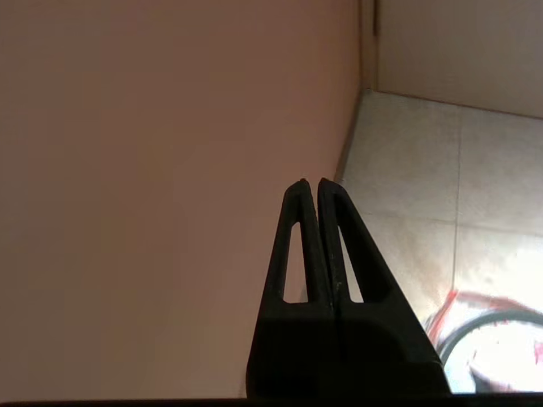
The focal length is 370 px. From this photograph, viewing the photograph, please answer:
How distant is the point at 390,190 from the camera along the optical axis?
0.979 m

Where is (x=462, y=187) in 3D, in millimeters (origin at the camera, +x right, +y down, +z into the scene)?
(495, -40, 935)

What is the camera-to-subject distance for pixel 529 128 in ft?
3.340

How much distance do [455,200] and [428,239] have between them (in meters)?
0.138

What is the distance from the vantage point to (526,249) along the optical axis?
2.641 feet

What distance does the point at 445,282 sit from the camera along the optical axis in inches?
31.59

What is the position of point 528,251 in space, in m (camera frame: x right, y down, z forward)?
(0.578, 0.108, 0.802)

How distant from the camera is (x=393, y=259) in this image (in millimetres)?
864

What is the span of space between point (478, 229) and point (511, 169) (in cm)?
21.6

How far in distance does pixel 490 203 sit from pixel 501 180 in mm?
85

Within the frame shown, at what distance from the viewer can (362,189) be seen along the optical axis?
1.009 meters

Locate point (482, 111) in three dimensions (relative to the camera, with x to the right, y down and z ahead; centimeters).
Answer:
(65.3, -28.7, 111.6)

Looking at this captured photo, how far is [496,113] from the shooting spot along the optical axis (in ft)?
3.588

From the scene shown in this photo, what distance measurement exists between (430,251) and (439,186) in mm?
199

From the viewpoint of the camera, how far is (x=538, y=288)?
75.1cm

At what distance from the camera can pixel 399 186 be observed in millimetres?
980

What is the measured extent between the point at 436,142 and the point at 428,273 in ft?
1.392
